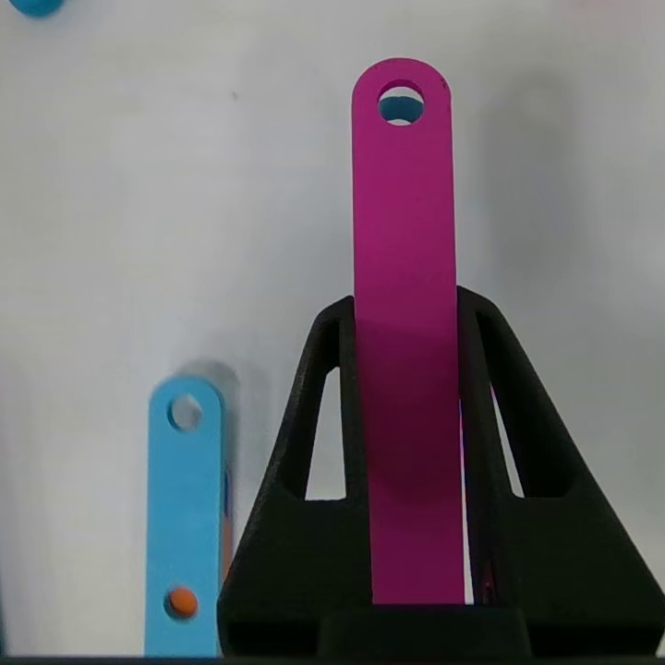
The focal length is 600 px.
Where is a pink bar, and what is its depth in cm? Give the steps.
Position in the image: (405, 324)
Edge pixels: (355, 333), (457, 330)
Size in pixels = √((457 - 355)² + (333 - 330)²) = 102 px
Real size ≈ 2.0 cm
Depth = focal length · real size / size in pixels = 600 · 2.0 / 102 = 11.8 cm
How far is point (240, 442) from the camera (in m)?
0.165
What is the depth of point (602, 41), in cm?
15.5
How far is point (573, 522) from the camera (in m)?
0.080
